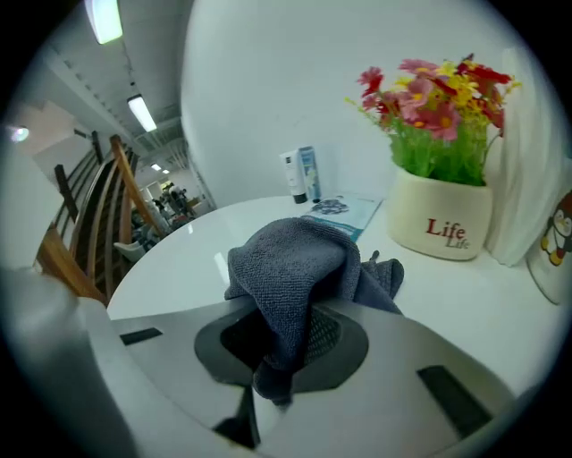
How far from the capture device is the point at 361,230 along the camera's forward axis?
0.170 metres

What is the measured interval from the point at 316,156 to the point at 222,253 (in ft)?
0.949

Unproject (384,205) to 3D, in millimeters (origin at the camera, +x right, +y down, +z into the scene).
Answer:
(169, -37, 201)

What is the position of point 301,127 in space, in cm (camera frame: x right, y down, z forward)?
(3.6, -23.4, 27.6)

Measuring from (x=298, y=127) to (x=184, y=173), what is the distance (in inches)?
168.65

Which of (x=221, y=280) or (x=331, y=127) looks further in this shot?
(x=331, y=127)

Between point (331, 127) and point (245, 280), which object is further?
point (331, 127)

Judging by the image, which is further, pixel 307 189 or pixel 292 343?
pixel 307 189

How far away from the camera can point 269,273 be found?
7.8 cm

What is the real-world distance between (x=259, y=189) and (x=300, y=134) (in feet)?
1.214

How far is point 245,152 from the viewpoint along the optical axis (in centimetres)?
55.2

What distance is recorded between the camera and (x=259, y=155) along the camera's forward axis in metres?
0.471

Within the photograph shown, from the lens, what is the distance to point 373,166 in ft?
0.674

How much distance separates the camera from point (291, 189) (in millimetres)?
296

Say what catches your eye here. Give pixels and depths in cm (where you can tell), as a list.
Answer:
- flat packet (344, 207): 22.6 cm
- bunched grey cloth (290, 264): 8.2 cm
- white counter (179, 260): 25.4 cm
- cream pot (443, 224)

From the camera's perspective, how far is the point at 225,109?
48.9cm

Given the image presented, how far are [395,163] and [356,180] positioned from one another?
4.84 inches

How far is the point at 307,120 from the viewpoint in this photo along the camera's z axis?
25.3 cm
